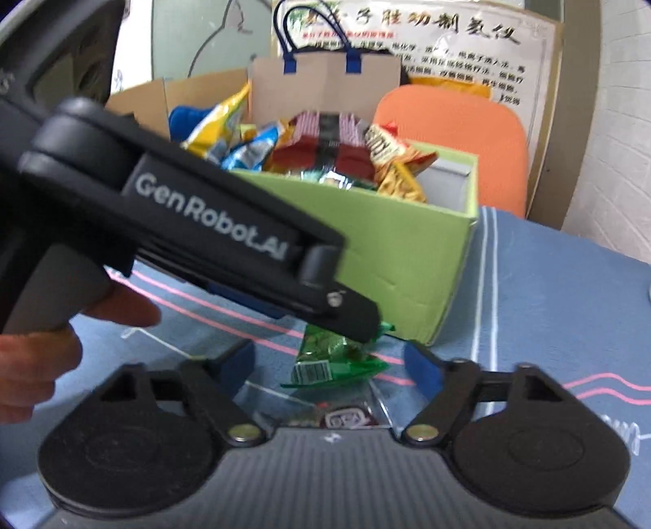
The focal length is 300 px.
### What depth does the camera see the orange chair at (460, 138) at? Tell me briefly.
Approximately 0.56 meters.

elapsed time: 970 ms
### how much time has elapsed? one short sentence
970 ms have elapsed.

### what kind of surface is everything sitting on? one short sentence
it's all on a surface covered with a blue cloth that has pink and white lines.

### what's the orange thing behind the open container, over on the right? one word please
chair

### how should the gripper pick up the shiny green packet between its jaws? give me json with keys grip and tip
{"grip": "gentle pinch", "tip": "close slowly so the packet doesn't burst or crush what's inside"}

